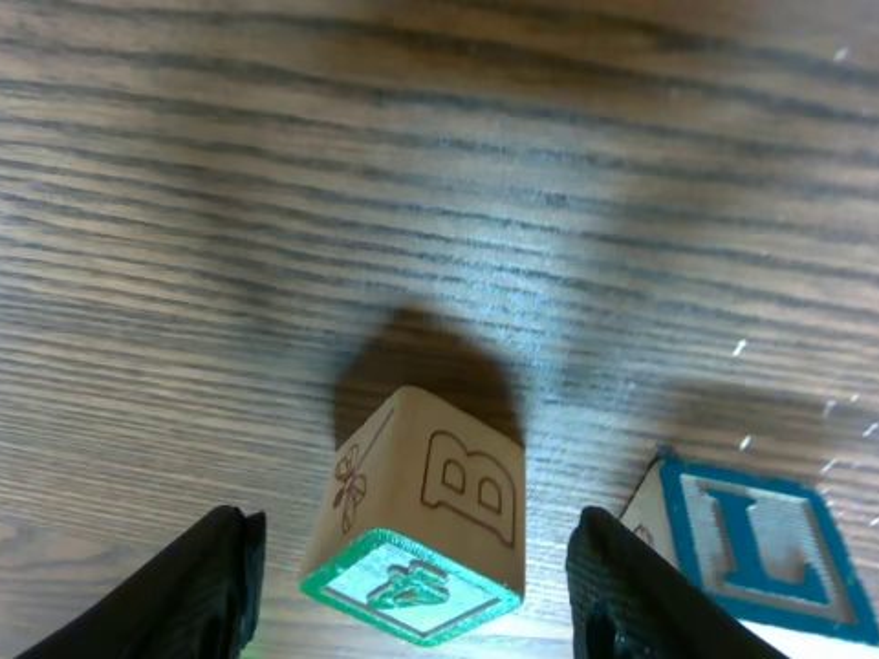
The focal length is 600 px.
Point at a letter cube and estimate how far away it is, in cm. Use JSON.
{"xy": [416, 546], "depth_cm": 8.8}
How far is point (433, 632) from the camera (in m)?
0.11
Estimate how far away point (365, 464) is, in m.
0.10
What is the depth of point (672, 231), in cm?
8.3
